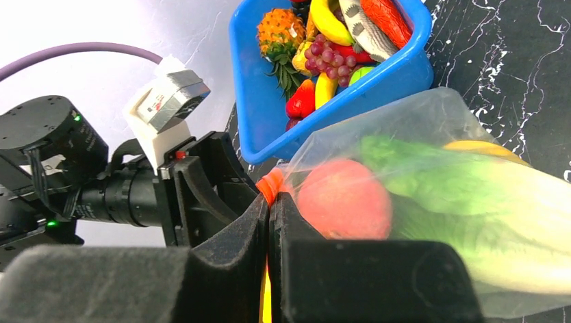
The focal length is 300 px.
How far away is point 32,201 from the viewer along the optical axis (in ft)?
0.788

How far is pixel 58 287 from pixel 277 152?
0.401 meters

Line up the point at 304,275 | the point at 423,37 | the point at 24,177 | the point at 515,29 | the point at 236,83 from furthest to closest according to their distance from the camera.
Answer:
the point at 236,83, the point at 515,29, the point at 423,37, the point at 24,177, the point at 304,275

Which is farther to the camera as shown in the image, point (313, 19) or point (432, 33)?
point (313, 19)

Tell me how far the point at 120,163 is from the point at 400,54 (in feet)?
0.977

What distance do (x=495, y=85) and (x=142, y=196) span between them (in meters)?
0.410

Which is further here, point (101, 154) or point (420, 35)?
point (420, 35)

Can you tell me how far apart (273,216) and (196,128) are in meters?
0.693

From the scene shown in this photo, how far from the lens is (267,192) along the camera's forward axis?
133 millimetres

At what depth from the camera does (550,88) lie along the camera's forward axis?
1.046ft

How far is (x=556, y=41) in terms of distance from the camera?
327mm

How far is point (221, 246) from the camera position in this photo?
3.17 inches

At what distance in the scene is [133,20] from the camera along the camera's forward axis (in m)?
0.623

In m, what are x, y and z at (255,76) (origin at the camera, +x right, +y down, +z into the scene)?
(-0.059, -0.164, 0.577)

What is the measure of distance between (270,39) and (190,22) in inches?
9.49

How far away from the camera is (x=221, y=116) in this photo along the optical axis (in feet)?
2.616

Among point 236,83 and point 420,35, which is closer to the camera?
point 420,35

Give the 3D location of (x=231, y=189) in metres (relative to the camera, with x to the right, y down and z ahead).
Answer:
(-0.050, 0.026, 0.276)

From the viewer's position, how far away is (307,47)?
0.530 metres

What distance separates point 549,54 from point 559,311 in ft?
0.883

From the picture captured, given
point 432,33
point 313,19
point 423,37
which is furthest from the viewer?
point 313,19

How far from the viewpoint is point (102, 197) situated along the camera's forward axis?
25.1 centimetres

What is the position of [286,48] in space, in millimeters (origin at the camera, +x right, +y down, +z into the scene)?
(2, -220, 576)
